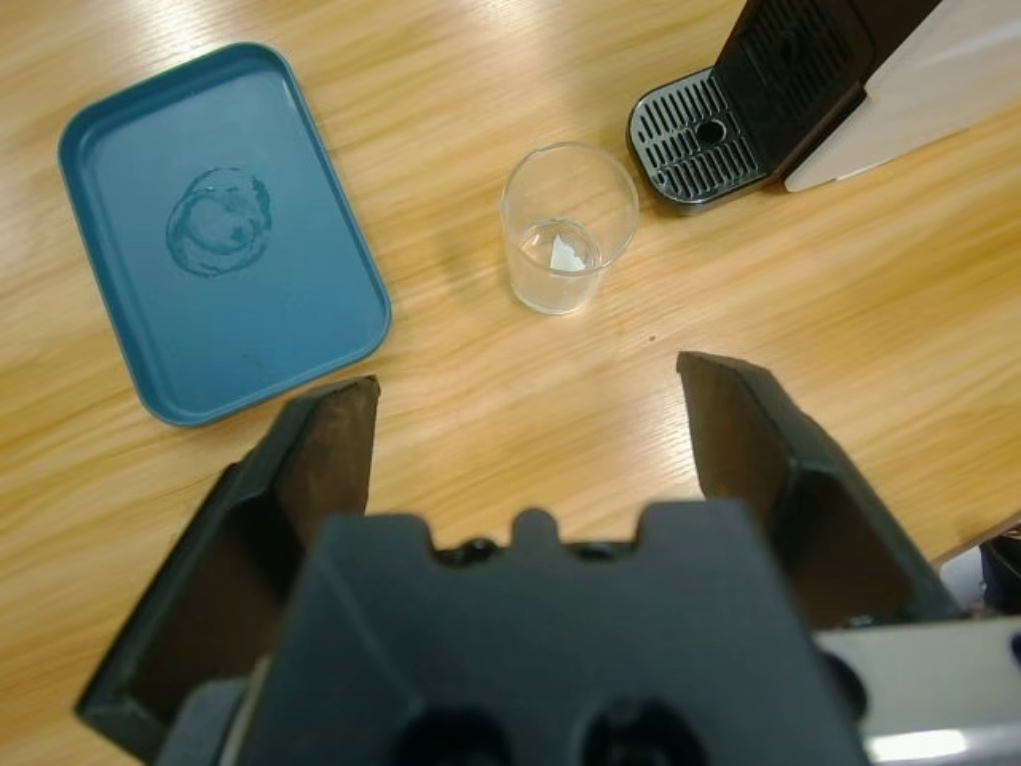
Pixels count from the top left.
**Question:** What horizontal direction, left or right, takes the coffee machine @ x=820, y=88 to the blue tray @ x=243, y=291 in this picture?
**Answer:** Left.

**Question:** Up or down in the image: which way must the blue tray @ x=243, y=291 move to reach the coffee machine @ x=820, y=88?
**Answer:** Up.

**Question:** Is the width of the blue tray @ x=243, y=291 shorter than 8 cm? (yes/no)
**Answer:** No.

